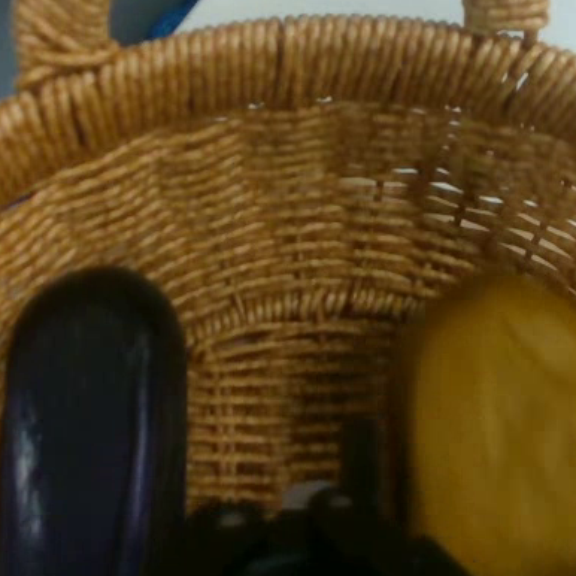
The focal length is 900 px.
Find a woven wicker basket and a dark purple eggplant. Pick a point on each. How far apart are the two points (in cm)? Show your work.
Woven wicker basket: pixel (326, 121), depth ≈ 21.8 cm
Dark purple eggplant: pixel (87, 451), depth ≈ 20.1 cm
Gap in the image plane ≈ 9.3 cm
Depth gap = 21.8 − 20.1 = 1.7 cm
Total distance = √(gap in the image plane² + depth gap²) = √(9.3² + 1.7²) = 9.5 cm
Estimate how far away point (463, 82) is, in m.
0.204
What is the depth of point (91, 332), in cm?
20.9
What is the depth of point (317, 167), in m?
0.231
